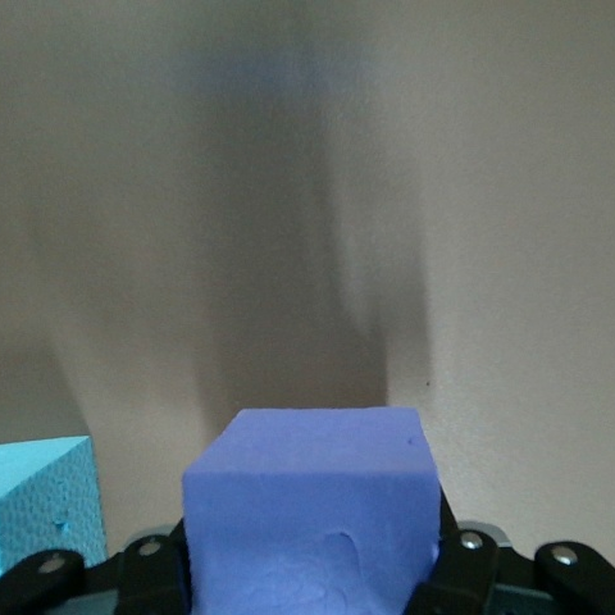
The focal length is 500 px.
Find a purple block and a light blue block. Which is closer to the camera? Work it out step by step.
Purple block: at (313, 505), depth ≈ 11.1 cm
Light blue block: at (19, 499), depth ≈ 14.8 cm
Compare the depths: 11.1 < 14.8
Closer: purple block
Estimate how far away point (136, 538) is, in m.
0.11
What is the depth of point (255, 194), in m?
0.19
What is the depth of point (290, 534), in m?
0.11
